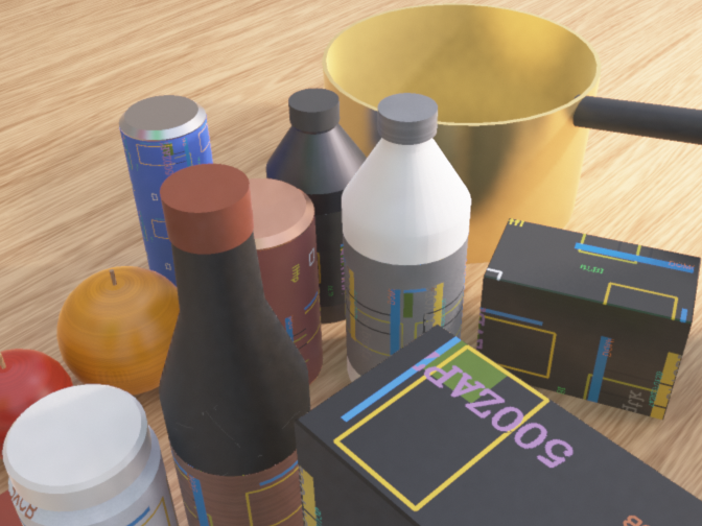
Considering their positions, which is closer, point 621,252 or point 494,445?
point 494,445

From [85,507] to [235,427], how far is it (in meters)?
0.065

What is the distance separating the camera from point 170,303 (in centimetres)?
51.0

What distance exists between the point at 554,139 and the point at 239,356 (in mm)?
336

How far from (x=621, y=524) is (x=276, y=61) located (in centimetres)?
75.3

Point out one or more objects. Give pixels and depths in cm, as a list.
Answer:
- jar (93, 486): 32.8 cm
- bottle (402, 237): 44.4 cm
- pot (506, 85): 73.5 cm

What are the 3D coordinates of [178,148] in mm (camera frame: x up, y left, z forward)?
(69, 104, 527)

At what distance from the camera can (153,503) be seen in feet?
1.166

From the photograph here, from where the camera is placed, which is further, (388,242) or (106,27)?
(106,27)

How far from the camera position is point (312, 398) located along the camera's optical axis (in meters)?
0.530

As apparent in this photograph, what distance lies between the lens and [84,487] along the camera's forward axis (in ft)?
1.071

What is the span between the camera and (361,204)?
45.2 centimetres

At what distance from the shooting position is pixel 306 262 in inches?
18.85

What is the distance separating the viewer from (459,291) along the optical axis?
0.488 meters

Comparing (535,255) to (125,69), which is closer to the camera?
(535,255)

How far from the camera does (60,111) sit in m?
0.821

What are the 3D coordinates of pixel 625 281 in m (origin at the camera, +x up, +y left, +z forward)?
(-0.010, -0.154, 0.489)

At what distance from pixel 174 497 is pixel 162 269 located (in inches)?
6.57
